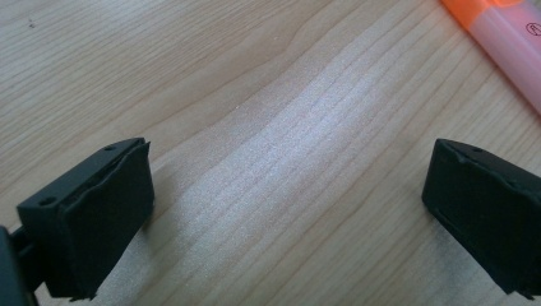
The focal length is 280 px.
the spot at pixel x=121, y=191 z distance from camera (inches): 3
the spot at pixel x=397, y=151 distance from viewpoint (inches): 4
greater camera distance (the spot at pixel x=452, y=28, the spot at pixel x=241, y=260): spot at pixel x=452, y=28
